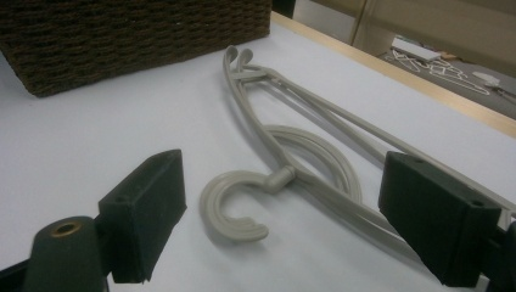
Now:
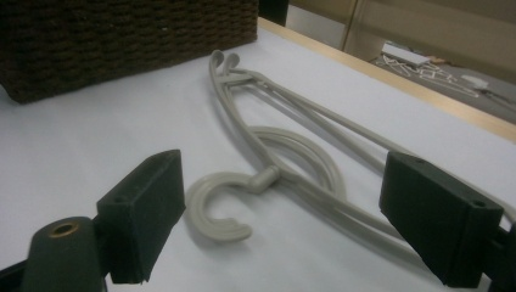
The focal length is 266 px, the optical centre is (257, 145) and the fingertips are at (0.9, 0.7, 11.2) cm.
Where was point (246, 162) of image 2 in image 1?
[261, 161]
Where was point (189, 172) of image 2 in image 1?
[204, 170]
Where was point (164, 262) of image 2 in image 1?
[183, 260]
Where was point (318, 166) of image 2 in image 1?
[333, 167]
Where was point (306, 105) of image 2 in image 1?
[319, 103]
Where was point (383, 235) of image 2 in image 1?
[395, 236]
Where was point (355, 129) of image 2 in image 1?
[369, 129]
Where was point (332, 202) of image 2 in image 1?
[346, 203]
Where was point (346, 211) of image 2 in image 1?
[359, 212]
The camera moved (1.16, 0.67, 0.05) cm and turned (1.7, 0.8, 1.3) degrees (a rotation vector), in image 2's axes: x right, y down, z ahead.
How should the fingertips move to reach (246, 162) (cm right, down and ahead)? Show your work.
Match in image 1: (261, 161)
Lens distortion: small
Without the rotation = (261, 161) rotated by (-1.7, -0.8, -1.3) degrees = (258, 169)
Parallax in x = 258 - 246 = 12 px
Pixels from centre = 258 - 257 = 1 px
Depth = (focal length * move right - pixels from centre * move ahead) / parallax = (266 * 1.16 - 1 * 0.05) / 12 = (308.56 - 0.05) / 12 = 308.51 / 12 = 25.7 cm
Right of the camera = (x - centre x) * depth / focal length = (246 - 257) * 25.7 / 266 = -1.1 cm
Down from the camera = (y - centre y) * depth / focal length = (162 - 145) * 25.7 / 266 = 1.6 cm
Offset = (right, down, depth) - fingertips = (-1.1, 1.6, 25.7) - (0.9, 0.7, 11.2) = (-2.0, 0.9, 14.5) cm
Between the fingers? no
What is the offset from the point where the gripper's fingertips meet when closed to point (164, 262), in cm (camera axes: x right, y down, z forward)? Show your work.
Match in image 1: (183, 260)
Lens distortion: small
Without the rotation = (183, 260) rotated by (-1.7, -0.8, -1.3) degrees = (181, 272)
Parallax in x = 181 - 164 = 17 px
Pixels from centre = 181 - 257 = -76 px
Depth = (focal length * move right - pixels from centre * move ahead) / parallax = (266 * 1.16 - (-76) * 0.05) / 17 = (308.56 - (-3.8)) / 17 = 312.36 / 17 = 18.4 cm
Right of the camera = (x - centre x) * depth / focal length = (164 - 257) * 18.4 / 266 = -6.4 cm
Down from the camera = (y - centre y) * depth / focal length = (262 - 145) * 18.4 / 266 = 8.1 cm
Offset = (right, down, depth) - fingertips = (-6.4, 8.1, 18.4) - (0.9, 0.7, 11.2) = (-7.3, 7.4, 7.2) cm
Between the fingers? no
